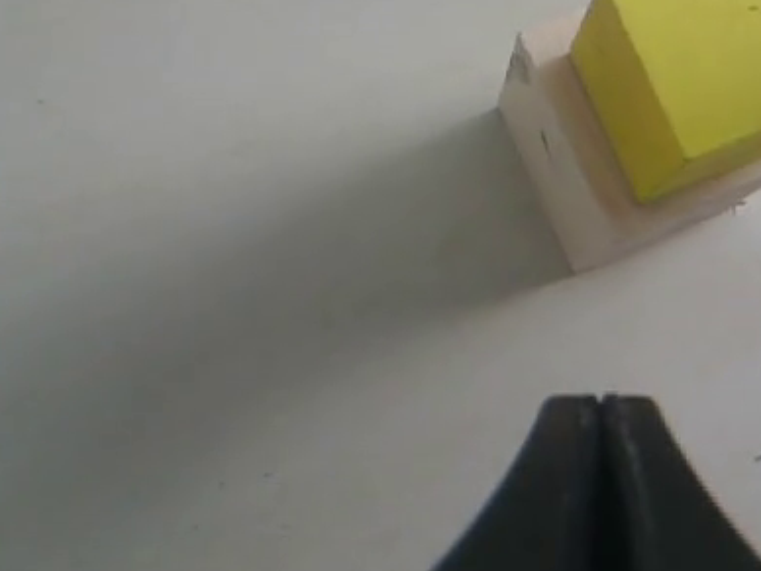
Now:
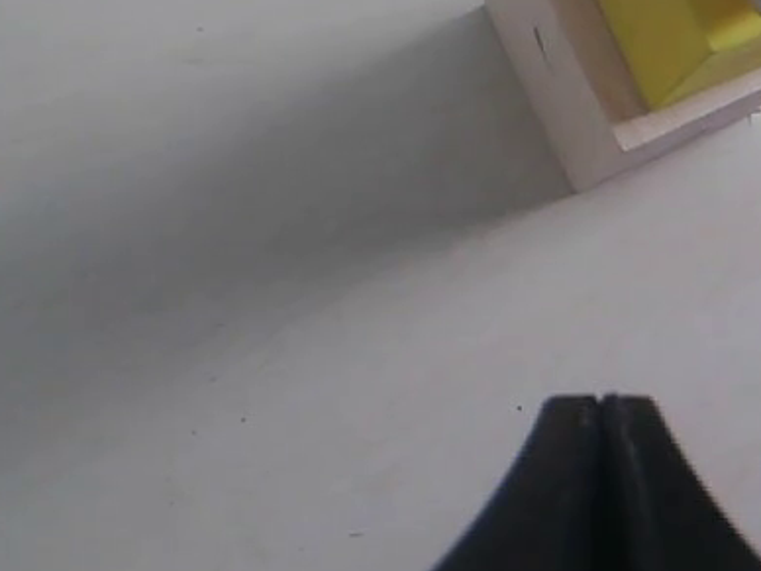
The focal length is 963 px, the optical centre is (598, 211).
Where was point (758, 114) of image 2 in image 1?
[741, 207]
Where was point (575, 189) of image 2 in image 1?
[575, 271]
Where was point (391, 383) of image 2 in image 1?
[405, 445]
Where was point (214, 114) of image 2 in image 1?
[259, 200]
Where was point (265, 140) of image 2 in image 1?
[302, 223]
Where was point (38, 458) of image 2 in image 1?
[88, 505]
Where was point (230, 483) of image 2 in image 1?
[257, 533]
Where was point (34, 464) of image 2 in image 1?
[84, 510]
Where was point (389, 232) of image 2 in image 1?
[408, 307]
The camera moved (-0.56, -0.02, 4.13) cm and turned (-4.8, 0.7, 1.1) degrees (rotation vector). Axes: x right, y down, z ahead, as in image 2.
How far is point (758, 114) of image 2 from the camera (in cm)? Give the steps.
Match in image 1: (741, 207)
Lens distortion: small
With the camera's turn undone = (741, 207) rotated by (4.8, -0.7, -1.1) degrees = (729, 124)
Shift in x = 729 - 758 = -29 px
Pixels from centre = 729 - 598 = 131 px
Depth = (focal length * move right - pixels from centre * move ahead) / shift = (963 * (-0.56) - 131 * 4.13) / (-29) = (-539.28 - 541.03) / (-29) = -1080.31 / (-29) = 37.3 cm
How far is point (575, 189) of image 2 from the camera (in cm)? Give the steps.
Match in image 1: (575, 271)
Lens distortion: small
With the camera's turn undone = (575, 271) rotated by (4.8, -0.7, -1.1) degrees = (564, 191)
Shift in x = 564 - 575 = -11 px
Pixels from centre = 564 - 598 = -34 px
Depth = (focal length * move right - pixels from centre * move ahead) / shift = (963 * (-0.56) - (-34) * 4.13) / (-11) = (-539.28 - (-140.42)) / (-11) = -398.86 / (-11) = 36.3 cm
